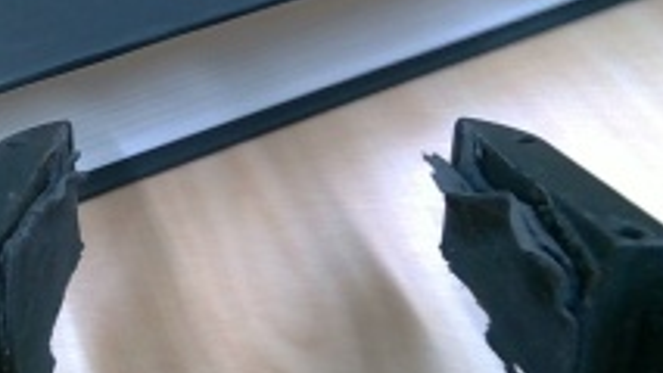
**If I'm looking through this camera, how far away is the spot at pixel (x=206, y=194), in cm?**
Maybe 12.5 centimeters.

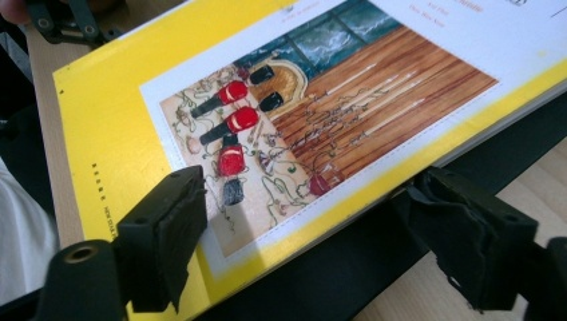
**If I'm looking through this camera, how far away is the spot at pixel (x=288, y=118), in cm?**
Maybe 11.8 centimeters.

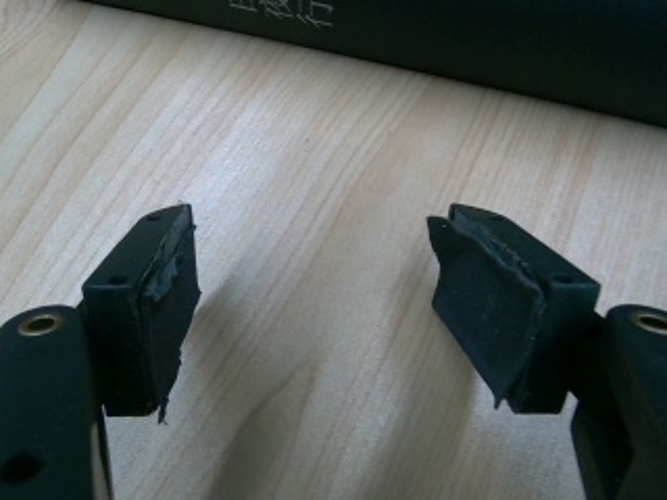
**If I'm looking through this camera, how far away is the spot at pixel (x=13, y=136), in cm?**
Maybe 12.6 centimeters.

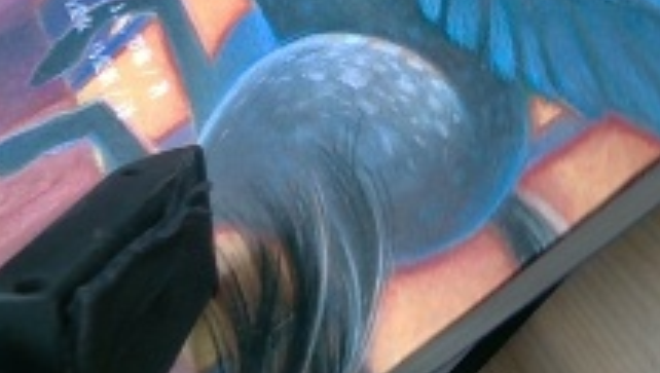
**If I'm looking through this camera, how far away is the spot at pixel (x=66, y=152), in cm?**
Maybe 11.8 centimeters.

